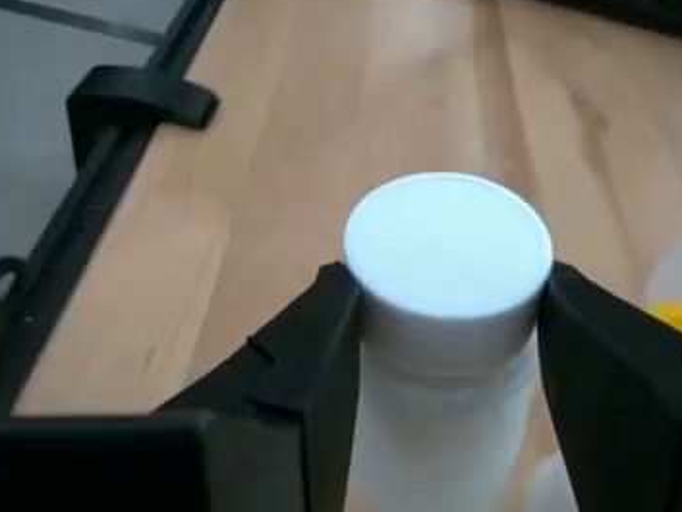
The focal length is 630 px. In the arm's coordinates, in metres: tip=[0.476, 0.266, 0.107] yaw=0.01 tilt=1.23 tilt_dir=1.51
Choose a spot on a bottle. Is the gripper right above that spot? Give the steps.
Bottle: pixel (447, 240)
Spot straight below the gripper: (443, 288)
Offset right in the image ≈ -0.002 m
Offset up in the image ≈ 0.003 m
Image right, in the arm's axes = (cos(yaw), sin(yaw)) = (cos(0.01), sin(0.01)) = (1.000, 0.010)
Image up, in the arm's axes = (-sin(yaw), cos(yaw)) = (-0.010, 1.000)
Move = offset right × image right + offset up × image up = -0.002 × (1.000, 0.010) + 0.003 × (-0.010, 1.000) = (-0.002, 0.003) m
Target = tip + move = (0.476, 0.266) + (-0.002, 0.003) = (0.474, 0.269) m
Distance to move = √((-0.002)² + 0.003²) = 0.004 m
Lined up (within 0.02 m)? 0.004 < 0.02, so yes
